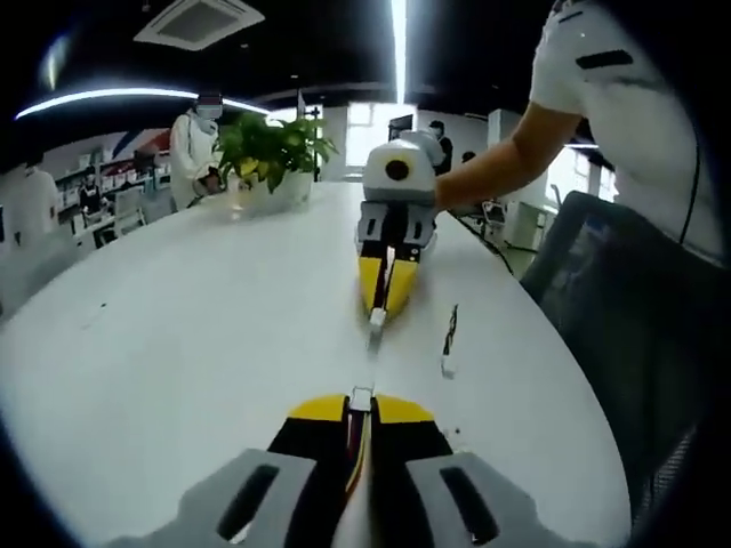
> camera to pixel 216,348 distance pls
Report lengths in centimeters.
I'd say 16.8 centimeters.
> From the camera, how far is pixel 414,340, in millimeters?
Approximately 193 millimeters.
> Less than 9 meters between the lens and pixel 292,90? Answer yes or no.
yes
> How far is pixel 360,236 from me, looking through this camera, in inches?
I'd estimate 9.0 inches.
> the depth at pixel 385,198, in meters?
That's 0.245 meters.
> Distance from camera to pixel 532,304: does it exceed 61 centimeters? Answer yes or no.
no
